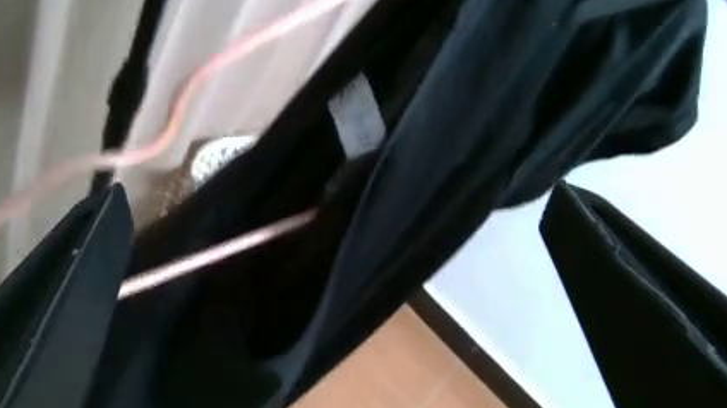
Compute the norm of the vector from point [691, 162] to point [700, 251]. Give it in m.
0.19 m.
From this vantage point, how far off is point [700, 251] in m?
1.23 m.
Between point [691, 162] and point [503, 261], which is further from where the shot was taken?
Point [503, 261].
